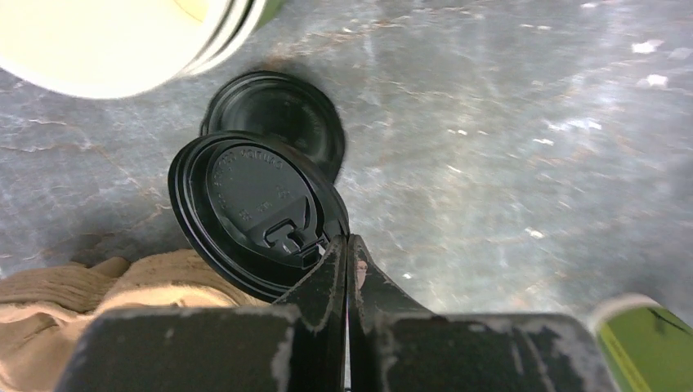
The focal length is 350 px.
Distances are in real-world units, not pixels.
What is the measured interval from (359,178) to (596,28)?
0.576 feet

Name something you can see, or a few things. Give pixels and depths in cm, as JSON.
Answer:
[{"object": "black plastic lid", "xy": [253, 212], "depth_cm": 16.6}, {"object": "carrier", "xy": [82, 286], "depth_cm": 25.1}]

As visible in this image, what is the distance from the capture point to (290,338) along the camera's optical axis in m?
0.03

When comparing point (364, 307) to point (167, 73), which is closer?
point (364, 307)

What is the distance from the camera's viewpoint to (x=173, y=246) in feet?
0.99

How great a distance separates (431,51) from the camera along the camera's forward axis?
221 mm

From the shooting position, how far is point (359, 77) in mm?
230

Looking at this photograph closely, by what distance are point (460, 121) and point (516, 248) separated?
12.2 centimetres

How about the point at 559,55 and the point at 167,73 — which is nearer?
the point at 167,73

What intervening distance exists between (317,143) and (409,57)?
0.08 m

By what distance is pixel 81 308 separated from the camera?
0.24m

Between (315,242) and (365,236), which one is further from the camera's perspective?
(365,236)

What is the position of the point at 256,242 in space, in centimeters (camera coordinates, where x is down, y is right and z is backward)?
(2.3, -4.8, -17.5)

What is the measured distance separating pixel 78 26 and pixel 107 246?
0.869 ft

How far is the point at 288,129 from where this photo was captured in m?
0.24

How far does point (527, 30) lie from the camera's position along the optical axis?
213mm

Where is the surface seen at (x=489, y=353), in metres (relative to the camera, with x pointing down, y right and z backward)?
(0.014, 0.012, -0.031)

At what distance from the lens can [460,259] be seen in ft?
0.97
